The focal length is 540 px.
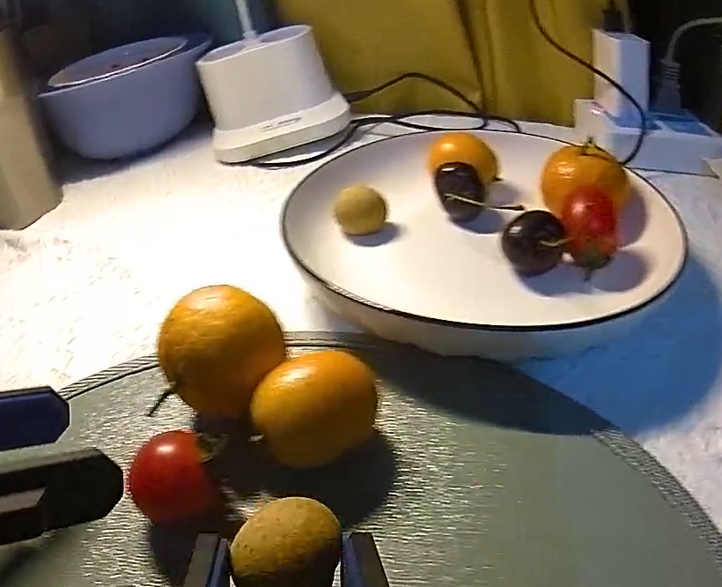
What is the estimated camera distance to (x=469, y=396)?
0.176 m

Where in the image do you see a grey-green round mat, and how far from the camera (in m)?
(556,536), 0.132 m

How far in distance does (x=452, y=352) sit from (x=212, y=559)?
10.6 centimetres

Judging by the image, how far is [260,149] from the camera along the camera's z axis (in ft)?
1.205

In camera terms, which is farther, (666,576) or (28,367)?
(28,367)

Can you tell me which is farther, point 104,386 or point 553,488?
point 104,386

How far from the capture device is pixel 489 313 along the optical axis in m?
0.206

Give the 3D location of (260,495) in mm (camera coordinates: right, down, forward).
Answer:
(-30, 60, 151)

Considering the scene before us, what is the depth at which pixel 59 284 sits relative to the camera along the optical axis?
0.272 m

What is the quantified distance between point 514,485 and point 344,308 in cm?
8.2

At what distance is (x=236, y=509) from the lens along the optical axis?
0.484 ft

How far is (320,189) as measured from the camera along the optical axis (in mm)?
266

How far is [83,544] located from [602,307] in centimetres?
20.7

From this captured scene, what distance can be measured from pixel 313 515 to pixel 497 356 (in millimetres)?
87

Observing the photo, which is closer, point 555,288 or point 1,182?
point 555,288

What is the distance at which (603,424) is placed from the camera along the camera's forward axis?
0.162 metres

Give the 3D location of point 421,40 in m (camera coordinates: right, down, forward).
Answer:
(0.051, -0.197, 0.386)

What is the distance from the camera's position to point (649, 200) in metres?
0.234

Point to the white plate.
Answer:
[467, 324]
